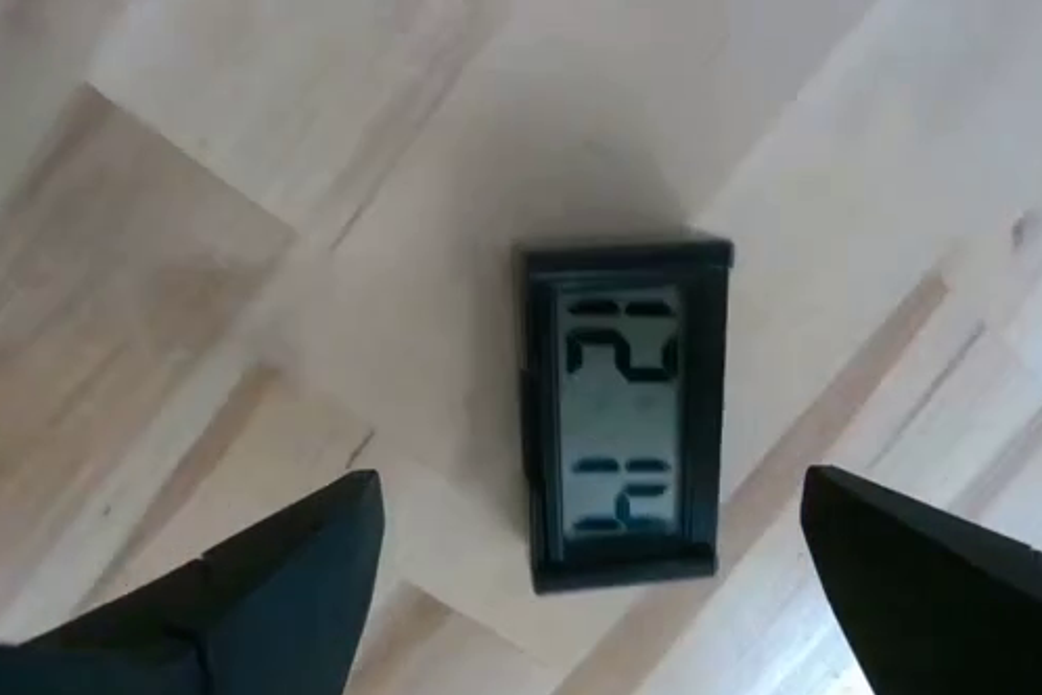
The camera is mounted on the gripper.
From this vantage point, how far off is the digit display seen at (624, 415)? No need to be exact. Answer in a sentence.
Relative to the camera, the digit display seen at (624, 415) sits at a depth of 5 in.
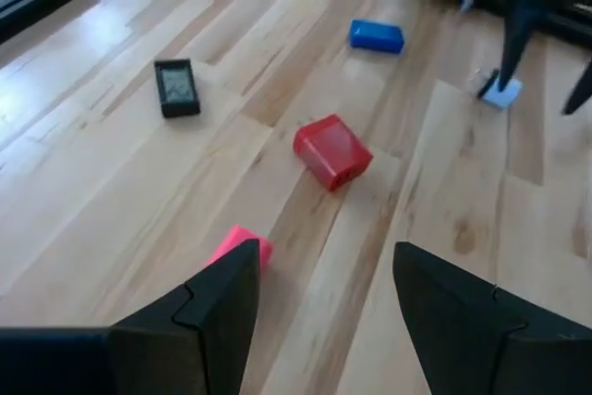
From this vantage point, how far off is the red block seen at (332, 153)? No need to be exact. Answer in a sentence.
Relative to the camera, the red block seen at (332, 153) sits at a depth of 12 in.
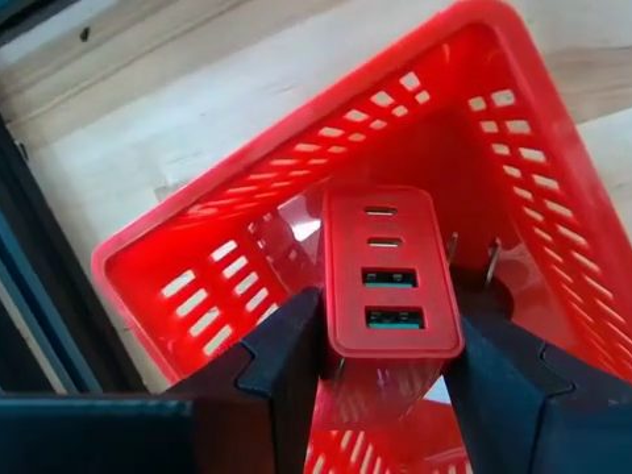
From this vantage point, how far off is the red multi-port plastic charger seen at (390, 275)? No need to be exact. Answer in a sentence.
Relative to the camera, the red multi-port plastic charger seen at (390, 275) sits at a depth of 4 in.
